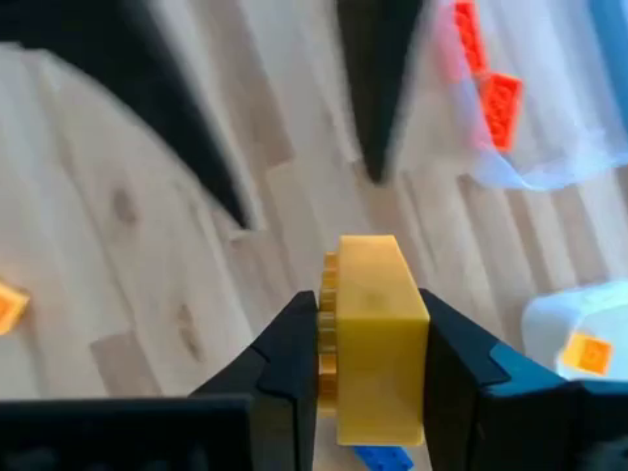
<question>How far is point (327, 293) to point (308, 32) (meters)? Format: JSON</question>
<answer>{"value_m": 0.346}</answer>
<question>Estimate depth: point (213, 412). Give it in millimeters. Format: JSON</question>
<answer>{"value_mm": 36}</answer>
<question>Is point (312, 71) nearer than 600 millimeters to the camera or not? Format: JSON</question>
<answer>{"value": true}</answer>
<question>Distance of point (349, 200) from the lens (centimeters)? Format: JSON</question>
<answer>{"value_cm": 38.8}</answer>
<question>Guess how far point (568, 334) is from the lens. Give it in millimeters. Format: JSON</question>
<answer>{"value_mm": 353}</answer>
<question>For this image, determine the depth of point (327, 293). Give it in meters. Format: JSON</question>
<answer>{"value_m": 0.100}</answer>
